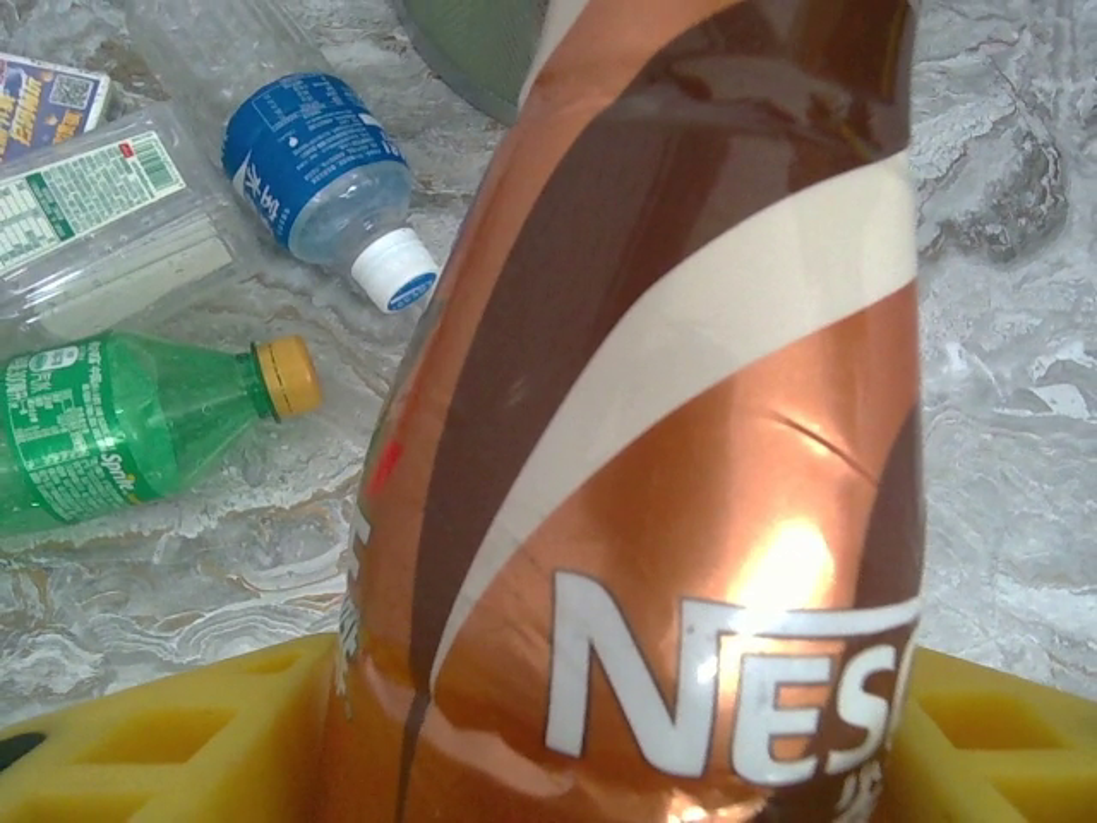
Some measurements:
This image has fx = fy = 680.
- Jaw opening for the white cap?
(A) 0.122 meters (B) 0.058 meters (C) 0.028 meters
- C
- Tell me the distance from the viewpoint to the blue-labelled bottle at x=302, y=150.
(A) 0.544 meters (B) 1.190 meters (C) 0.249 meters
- C
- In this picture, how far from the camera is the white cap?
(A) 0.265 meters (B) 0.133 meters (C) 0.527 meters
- A
